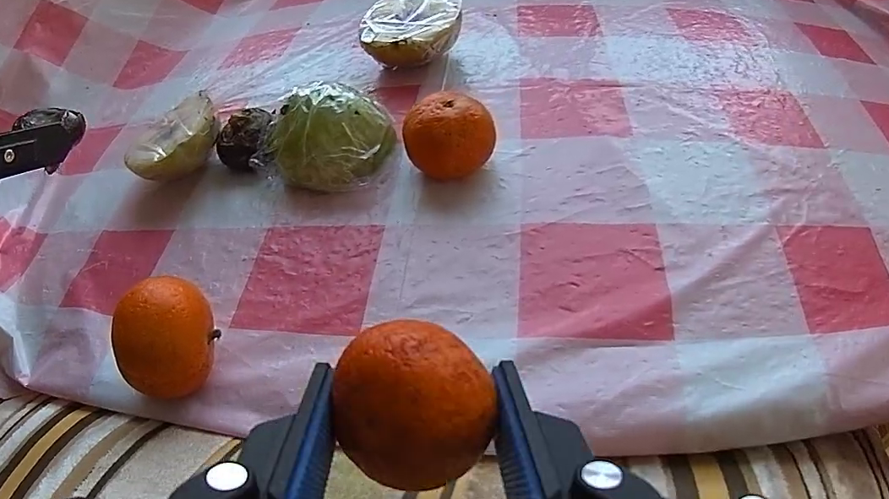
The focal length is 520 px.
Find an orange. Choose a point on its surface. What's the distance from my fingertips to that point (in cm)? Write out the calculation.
Where the fingertips would meet: at (421, 394), depth ≈ 12.9 cm
Orange: at (411, 398), depth ≈ 9.9 cm
Forward = object depth − fingertip depth = 9.9 − 12.9 = -3.0 cm
Right of the fingertips ≈ -0.2 cm
Down from the fingertips ≈ -0.8 cm
Straight-line distance = √(forward² + right² + down²) = √((-3.0)² + (-0.2)² + (-0.8)²) = 3.1 cm
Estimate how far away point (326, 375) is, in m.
0.112
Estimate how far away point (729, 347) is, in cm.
15.6
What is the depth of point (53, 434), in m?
0.168
